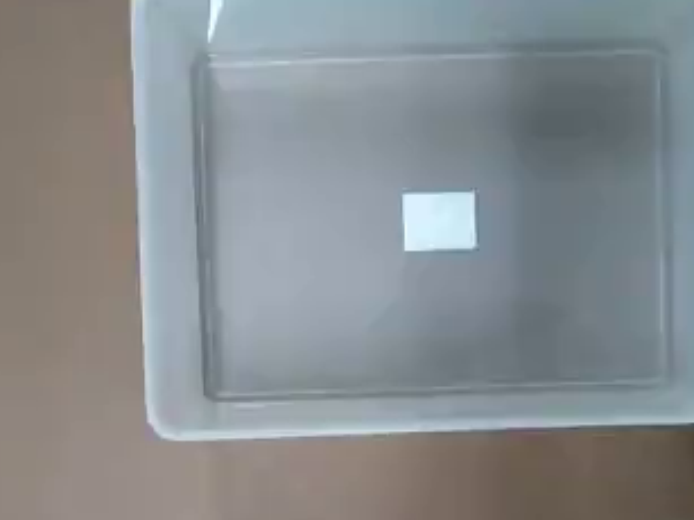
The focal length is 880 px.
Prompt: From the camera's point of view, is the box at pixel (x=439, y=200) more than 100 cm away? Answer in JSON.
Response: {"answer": false}

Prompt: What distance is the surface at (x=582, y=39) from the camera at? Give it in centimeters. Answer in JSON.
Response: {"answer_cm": 56.5}

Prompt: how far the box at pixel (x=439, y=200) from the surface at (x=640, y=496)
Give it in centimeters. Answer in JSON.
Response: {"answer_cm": 23.0}

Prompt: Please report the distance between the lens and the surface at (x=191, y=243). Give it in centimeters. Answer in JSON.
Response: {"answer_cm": 54.6}

